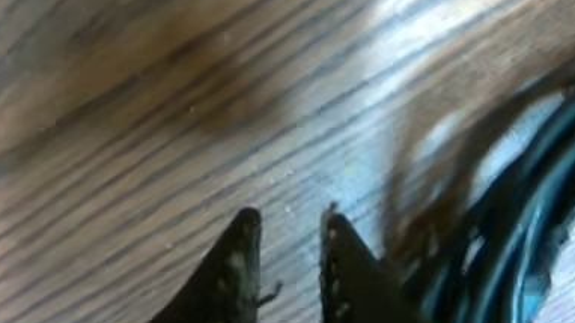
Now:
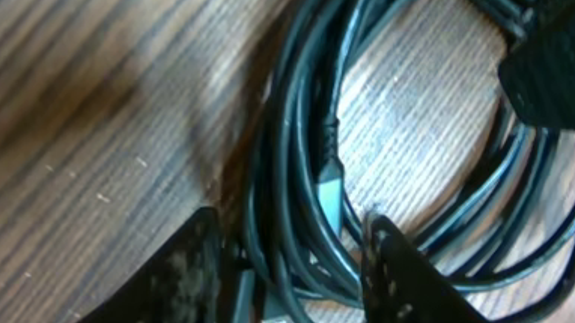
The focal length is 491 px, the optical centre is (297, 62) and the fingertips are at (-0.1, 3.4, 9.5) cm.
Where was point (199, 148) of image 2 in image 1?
[394, 195]
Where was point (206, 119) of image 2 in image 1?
[412, 171]
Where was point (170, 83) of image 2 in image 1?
[390, 125]
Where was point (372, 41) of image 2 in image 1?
out of view
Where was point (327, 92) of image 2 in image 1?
[569, 204]
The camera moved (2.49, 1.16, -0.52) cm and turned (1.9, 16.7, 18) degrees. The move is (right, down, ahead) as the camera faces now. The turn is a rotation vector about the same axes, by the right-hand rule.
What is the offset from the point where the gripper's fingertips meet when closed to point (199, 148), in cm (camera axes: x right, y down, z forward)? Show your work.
In image 1: (394, 195)
Lens distortion: small
Corrected for the turn = (394, 195) rotated by (-1.9, -16.7, -18) degrees = (290, 195)
Disparity in x = 290 − 199 = 91 px
Pixels from centre = 290 − 297 = -7 px
Depth = (focal length × move right − pixels from centre × move ahead) ÷ disparity = (491 × 2.49 − (-7) × (-0.52)) ÷ 91 = (1222.59 − 3.64) ÷ 91 = 1218.95 ÷ 91 = 13.4 cm
Right of the camera = (x − centre x) × depth ÷ focal length = (199 − 297) × 13.4 ÷ 491 = -2.7 cm
Down from the camera = (y − centre y) × depth ÷ focal length = (148 − 62) × 13.4 ÷ 491 = 2.3 cm
From the fingertips = (right, down, depth) − fingertips = (-2.7, 2.3, 13.4) − (-0.1, 3.4, 9.5) = (-2.6, -1.1, 3.9) cm
Would the fingertips close on that exact spot? no
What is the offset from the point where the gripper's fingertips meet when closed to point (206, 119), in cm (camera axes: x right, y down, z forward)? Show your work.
In image 1: (412, 171)
Lens distortion: small
Corrected for the turn = (412, 171) rotated by (-1.9, -16.7, -18) degrees = (299, 166)
Disparity in x = 299 − 206 = 93 px
Pixels from centre = 299 − 297 = 2 px
Depth = (focal length × move right − pixels from centre × move ahead) ÷ disparity = (491 × 2.49 − 2 × (-0.52)) ÷ 93 = (1222.59 − (-1.04)) ÷ 93 = 1223.63 ÷ 93 = 13.2 cm
Right of the camera = (x − centre x) × depth ÷ focal length = (206 − 297) × 13.2 ÷ 491 = -2.4 cm
Down from the camera = (y − centre y) × depth ÷ focal length = (119 − 62) × 13.2 ÷ 491 = 1.5 cm
From the fingertips = (right, down, depth) − fingertips = (-2.4, 1.5, 13.2) − (-0.1, 3.4, 9.5) = (-2.3, -1.9, 3.7) cm
Would the fingertips close on that exact spot? no
